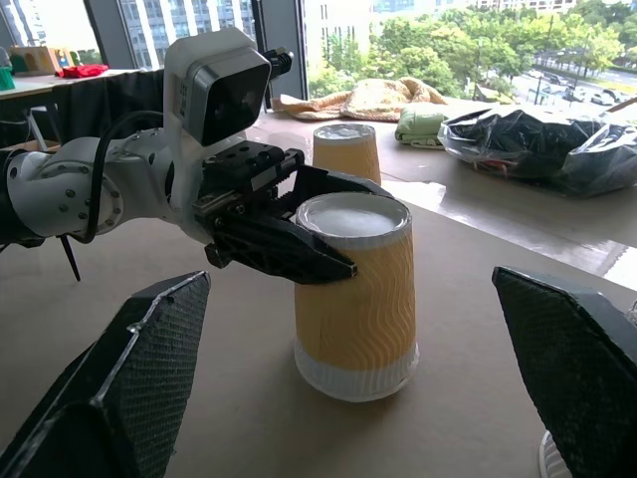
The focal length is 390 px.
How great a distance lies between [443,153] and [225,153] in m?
0.38

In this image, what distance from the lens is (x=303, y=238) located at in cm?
17.4

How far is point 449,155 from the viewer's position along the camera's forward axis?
50.5 centimetres

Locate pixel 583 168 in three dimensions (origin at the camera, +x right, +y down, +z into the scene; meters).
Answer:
(0.247, -0.065, 0.356)

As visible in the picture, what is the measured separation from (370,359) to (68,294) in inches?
9.23

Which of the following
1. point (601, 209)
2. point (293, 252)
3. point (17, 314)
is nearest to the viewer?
point (293, 252)

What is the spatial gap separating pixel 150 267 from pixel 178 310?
0.26m

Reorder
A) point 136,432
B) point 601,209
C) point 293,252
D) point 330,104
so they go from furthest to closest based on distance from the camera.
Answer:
point 330,104
point 601,209
point 293,252
point 136,432

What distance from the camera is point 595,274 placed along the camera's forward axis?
10.47 inches

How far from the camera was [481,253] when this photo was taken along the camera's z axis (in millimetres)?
301

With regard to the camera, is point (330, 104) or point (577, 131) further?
point (330, 104)

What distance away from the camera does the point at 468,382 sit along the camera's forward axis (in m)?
0.20

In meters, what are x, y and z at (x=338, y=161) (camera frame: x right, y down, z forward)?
(0.022, -0.067, 0.338)

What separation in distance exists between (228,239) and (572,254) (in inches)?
9.96

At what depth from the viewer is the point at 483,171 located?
1.442ft

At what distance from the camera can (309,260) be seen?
0.17 m

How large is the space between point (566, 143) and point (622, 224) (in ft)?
0.29

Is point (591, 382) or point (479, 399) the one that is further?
point (479, 399)

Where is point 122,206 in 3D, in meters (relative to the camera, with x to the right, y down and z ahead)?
(-0.128, -0.023, 0.265)

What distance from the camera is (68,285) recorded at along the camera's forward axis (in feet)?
1.00

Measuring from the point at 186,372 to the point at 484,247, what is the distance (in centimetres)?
27.6

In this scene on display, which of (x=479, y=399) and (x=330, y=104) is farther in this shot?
(x=330, y=104)

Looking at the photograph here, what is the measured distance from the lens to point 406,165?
49.2cm
